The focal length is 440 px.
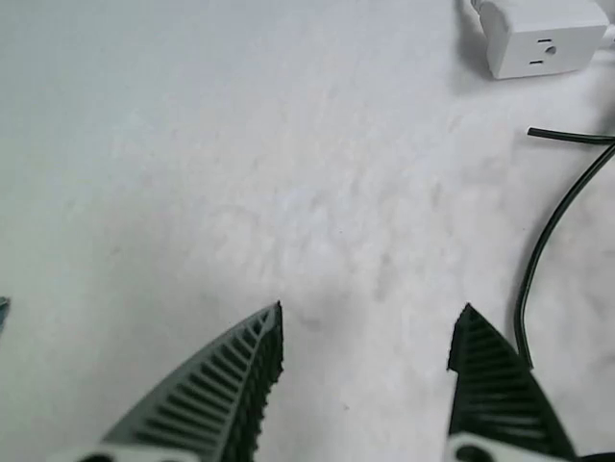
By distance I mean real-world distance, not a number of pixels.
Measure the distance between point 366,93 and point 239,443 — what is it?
16.3 centimetres

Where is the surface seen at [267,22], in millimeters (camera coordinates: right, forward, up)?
(-16, 228, 105)

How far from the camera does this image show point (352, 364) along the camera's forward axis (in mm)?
159

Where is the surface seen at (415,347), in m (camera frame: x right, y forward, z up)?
(0.043, 0.159, -0.044)

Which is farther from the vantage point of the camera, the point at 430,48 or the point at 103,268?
the point at 430,48

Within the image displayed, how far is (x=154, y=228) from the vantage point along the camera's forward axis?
19.0 cm

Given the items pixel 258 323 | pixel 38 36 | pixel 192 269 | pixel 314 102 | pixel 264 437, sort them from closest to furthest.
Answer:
pixel 258 323
pixel 264 437
pixel 192 269
pixel 314 102
pixel 38 36

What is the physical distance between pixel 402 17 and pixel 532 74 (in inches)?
2.65

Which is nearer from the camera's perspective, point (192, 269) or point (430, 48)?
point (192, 269)

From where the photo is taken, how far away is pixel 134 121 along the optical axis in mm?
213

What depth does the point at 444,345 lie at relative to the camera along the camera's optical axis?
158 millimetres

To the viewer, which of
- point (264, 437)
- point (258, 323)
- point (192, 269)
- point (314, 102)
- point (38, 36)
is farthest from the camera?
point (38, 36)

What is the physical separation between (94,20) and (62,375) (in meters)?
0.19

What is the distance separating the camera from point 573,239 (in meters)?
0.17

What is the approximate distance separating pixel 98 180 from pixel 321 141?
105 millimetres

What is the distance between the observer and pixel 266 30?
226 mm

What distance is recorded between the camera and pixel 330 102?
0.20m

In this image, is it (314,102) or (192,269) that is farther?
(314,102)

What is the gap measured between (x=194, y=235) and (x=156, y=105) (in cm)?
7.4

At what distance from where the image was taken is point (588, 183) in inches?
6.82

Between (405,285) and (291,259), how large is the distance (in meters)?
0.05

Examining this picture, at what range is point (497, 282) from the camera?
0.16 metres

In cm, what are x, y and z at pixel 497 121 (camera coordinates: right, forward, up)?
(8.5, 18.8, 4.5)
